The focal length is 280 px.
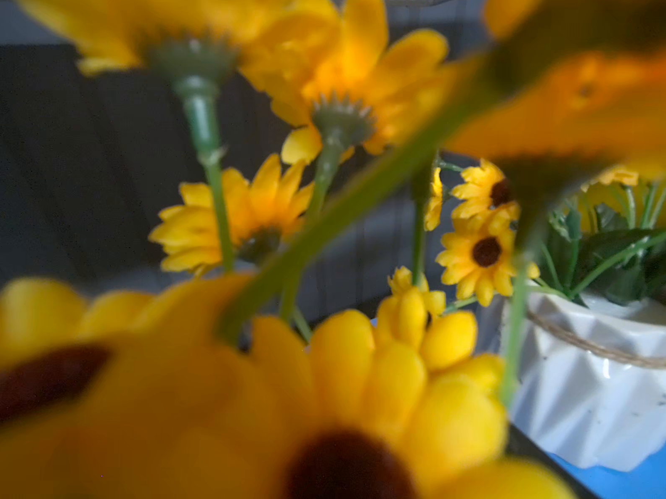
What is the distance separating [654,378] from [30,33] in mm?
365

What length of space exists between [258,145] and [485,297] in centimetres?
22.9

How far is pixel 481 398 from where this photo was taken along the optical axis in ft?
0.191

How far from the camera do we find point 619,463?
136 mm

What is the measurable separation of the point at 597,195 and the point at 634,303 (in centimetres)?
5.2

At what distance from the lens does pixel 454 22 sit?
29.4 centimetres

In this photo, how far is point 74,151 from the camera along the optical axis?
8.16 inches

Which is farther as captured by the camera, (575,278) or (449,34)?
(449,34)

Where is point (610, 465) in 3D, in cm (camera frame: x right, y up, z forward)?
(13.0, -9.5, 13.8)

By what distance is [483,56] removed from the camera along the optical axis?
66 millimetres

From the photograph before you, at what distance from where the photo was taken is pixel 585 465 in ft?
0.457

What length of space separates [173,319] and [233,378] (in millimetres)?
16

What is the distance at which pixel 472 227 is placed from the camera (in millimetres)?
110

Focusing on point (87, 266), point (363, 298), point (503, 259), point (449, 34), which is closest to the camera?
point (503, 259)

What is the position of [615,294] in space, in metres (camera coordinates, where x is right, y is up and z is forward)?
(0.132, -0.020, 0.138)

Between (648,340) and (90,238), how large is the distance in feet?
1.144

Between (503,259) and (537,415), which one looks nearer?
(503,259)

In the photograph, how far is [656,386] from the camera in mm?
111

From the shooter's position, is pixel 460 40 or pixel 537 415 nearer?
pixel 537 415

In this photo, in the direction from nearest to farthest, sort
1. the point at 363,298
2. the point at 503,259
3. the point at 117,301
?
the point at 117,301 < the point at 503,259 < the point at 363,298

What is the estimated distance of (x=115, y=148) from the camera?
0.714 ft

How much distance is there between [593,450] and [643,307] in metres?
0.066

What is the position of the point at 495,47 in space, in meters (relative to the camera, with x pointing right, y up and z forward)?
(0.037, 0.043, 0.066)
